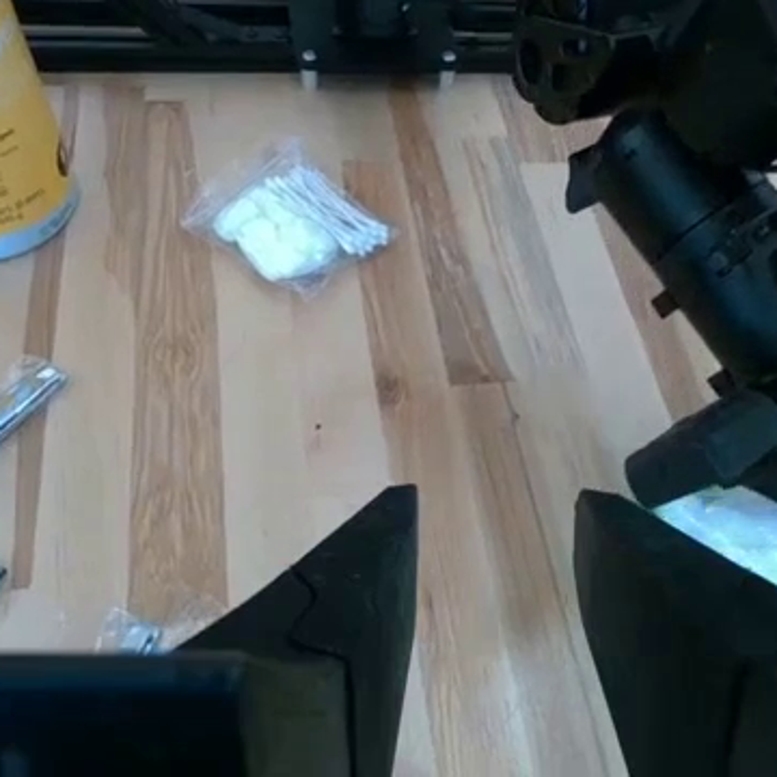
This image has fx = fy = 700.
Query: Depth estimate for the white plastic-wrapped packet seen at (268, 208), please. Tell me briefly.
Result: Somewhere near 44.5 cm.
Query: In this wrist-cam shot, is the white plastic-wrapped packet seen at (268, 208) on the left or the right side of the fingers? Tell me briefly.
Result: Left for the white plastic-wrapped packet seen at (268, 208).
